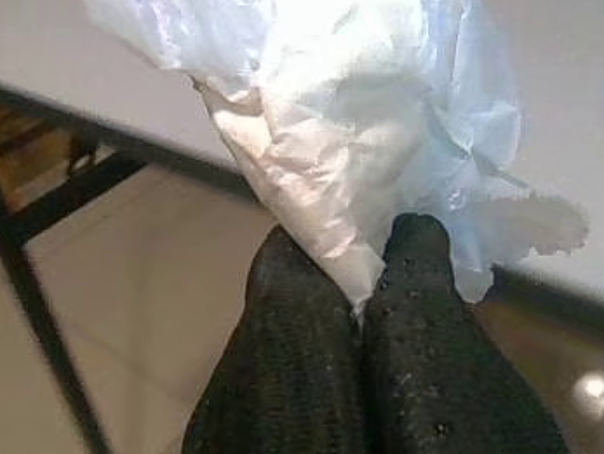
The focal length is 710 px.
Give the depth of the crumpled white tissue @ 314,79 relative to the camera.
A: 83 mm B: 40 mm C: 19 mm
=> A: 83 mm
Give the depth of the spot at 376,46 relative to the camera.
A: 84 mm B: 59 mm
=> A: 84 mm
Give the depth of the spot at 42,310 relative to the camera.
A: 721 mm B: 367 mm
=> A: 721 mm
